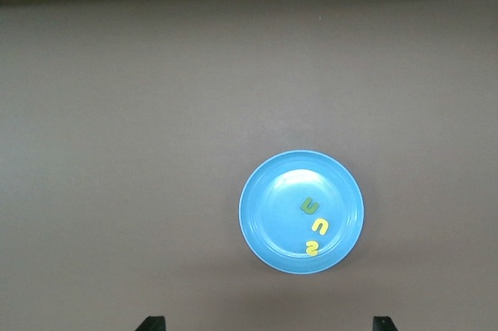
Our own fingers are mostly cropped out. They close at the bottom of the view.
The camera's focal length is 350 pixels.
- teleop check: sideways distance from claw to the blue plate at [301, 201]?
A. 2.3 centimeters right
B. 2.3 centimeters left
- A
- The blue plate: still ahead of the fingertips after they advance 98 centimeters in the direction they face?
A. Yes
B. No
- B
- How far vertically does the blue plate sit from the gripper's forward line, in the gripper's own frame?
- 1.0 centimeters up
